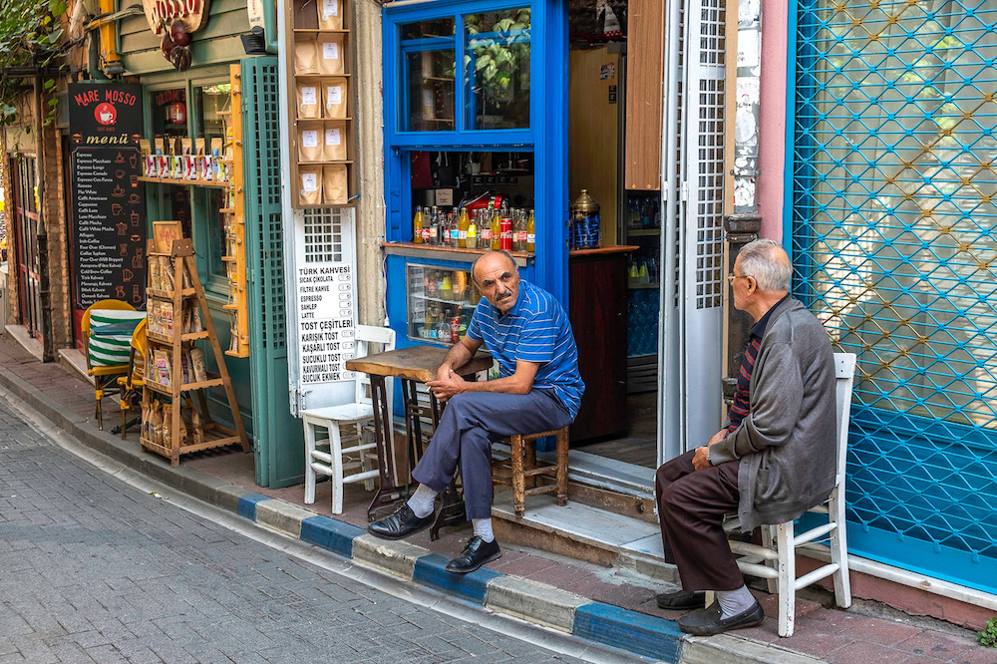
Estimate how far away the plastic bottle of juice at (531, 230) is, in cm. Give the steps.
Edge pixels: (531, 209), (531, 252)
Physical size ≈ 26.6 cm
Size in pixels = 252 − 209 = 43 px
Focal length ≈ 1130 px
Distance from the camera = focal length × physical size / size in pixels = 1130 × 26.6 / 43 = 699.0 cm
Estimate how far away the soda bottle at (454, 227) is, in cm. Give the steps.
Edge pixels: (454, 207), (453, 247)
Physical size ≈ 26.5 cm
Size in pixels = √((454 − 453)² + (247 − 207)²) = 40 px
Distance from the camera = focal length × physical size / size in pixels = 1130 × 26.5 / 40 = 748.6 cm
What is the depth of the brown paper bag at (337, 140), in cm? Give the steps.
Edge pixels: (335, 121), (335, 160)
Physical size ≈ 26.1 cm
Size in pixels = 160 − 121 = 39 px
Distance from the camera = focal length × physical size / size in pixels = 1130 × 26.1 / 39 = 756.2 cm
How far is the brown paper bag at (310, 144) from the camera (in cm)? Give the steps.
Edge pixels: (309, 123), (311, 161)
Physical size ≈ 24.9 cm
Size in pixels = √((311 − 309)² + (161 − 123)²) = 38 px
Distance from the camera = focal length × physical size / size in pixels = 1130 × 24.9 / 38 = 740.4 cm
